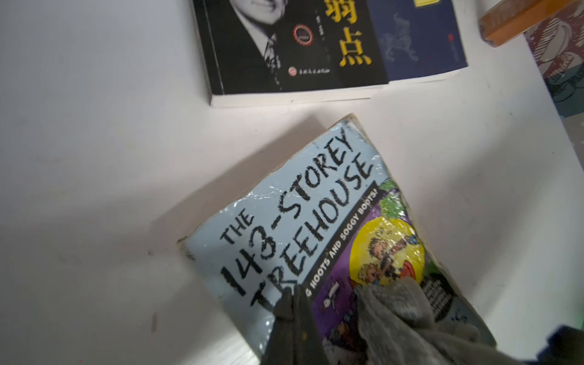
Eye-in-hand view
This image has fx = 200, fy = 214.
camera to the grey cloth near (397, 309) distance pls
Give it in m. 0.118 m
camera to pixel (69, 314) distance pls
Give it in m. 0.090 m
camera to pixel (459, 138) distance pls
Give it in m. 0.249 m
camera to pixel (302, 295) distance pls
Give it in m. 0.086 m
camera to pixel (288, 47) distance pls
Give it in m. 0.144 m
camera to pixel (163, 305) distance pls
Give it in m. 0.104 m
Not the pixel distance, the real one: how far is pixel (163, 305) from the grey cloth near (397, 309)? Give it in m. 0.129 m
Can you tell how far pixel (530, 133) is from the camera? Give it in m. 0.340 m
